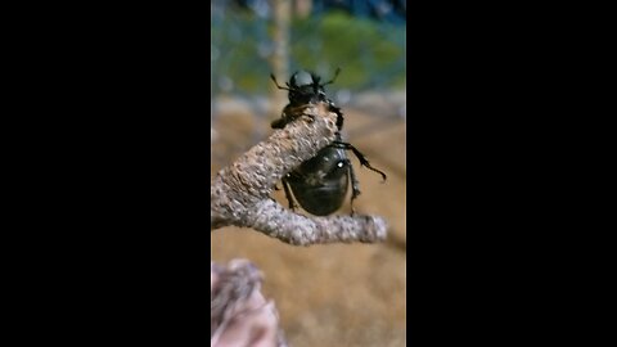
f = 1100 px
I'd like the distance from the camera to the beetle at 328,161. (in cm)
Somewhere near 28.0 cm.

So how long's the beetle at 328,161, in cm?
I make the beetle at 328,161 about 3.7 cm.

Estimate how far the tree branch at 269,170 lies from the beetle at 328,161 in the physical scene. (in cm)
Somewhere around 2.1 cm.

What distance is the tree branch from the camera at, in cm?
The camera is 26.5 cm from the tree branch.

